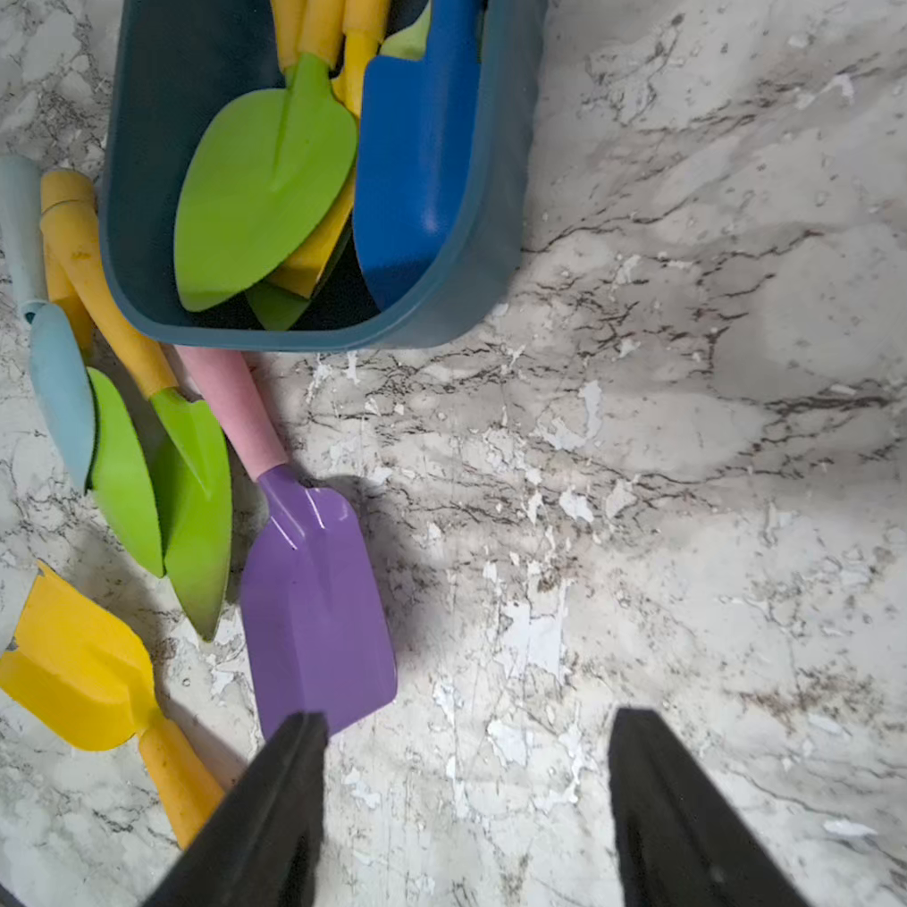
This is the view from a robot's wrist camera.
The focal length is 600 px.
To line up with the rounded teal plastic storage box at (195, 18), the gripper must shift left.
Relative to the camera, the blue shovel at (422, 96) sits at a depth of 20.9 centimetres.
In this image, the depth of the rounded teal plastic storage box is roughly 25.6 centimetres.
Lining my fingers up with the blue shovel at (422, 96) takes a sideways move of 1.2 centimetres left.
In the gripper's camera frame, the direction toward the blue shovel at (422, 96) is up.
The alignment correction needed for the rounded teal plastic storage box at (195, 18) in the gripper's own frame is 11.2 centimetres left and 11.3 centimetres up.
